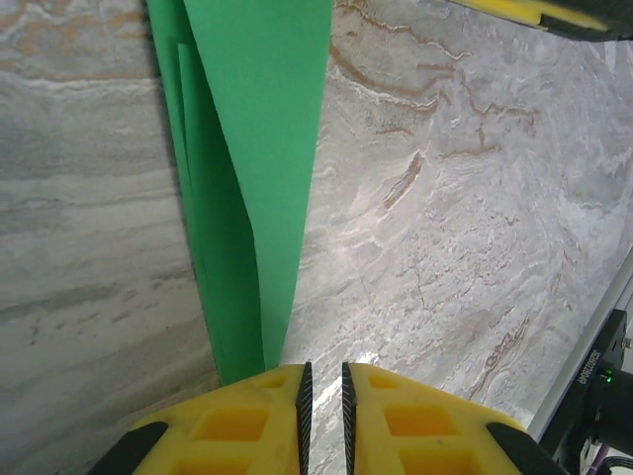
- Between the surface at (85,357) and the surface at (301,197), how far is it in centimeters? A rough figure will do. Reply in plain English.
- It's about 5 cm.
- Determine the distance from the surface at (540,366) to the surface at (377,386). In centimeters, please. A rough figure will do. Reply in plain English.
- Around 22 cm.
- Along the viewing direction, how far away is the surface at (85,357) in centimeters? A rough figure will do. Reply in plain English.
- Close to 7 cm.
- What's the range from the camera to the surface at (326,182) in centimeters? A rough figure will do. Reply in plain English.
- About 10 cm.
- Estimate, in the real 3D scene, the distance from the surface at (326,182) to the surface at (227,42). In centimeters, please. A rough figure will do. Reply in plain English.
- Close to 4 cm.
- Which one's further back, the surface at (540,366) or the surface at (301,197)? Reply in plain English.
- The surface at (540,366) is deeper.
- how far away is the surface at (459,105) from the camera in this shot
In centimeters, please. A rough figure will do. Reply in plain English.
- 14 cm, roughly.
